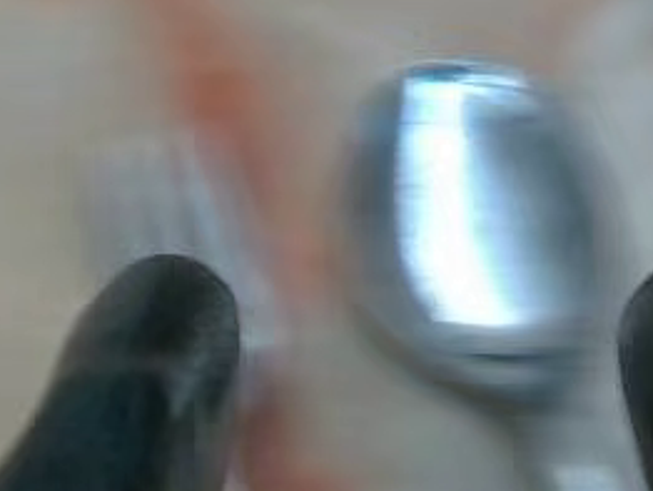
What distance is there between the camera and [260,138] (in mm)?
190

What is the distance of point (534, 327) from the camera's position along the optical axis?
14.6cm

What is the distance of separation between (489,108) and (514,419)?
0.158 ft

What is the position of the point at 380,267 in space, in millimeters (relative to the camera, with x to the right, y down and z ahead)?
(9, 4, 161)

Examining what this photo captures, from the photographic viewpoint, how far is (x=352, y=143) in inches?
7.31

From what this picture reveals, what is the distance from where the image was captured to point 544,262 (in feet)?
0.484

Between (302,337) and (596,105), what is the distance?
0.232ft

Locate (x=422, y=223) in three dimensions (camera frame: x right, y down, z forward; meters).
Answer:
(0.015, -0.003, 0.151)

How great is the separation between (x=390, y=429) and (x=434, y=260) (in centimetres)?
2.6

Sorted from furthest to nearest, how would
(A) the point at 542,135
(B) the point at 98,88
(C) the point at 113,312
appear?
(B) the point at 98,88, (A) the point at 542,135, (C) the point at 113,312

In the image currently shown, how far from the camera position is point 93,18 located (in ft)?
0.724

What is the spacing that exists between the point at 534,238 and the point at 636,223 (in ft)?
0.089

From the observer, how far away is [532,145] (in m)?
0.155

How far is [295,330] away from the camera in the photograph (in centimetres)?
16.2

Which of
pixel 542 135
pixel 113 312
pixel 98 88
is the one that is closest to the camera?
pixel 113 312

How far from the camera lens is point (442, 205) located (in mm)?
151

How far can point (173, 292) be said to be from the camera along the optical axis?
0.100 metres

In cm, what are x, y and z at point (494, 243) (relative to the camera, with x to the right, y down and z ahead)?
(2.5, 0.0, 14.7)

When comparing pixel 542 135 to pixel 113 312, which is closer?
pixel 113 312

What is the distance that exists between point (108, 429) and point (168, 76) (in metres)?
0.143

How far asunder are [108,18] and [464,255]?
112mm
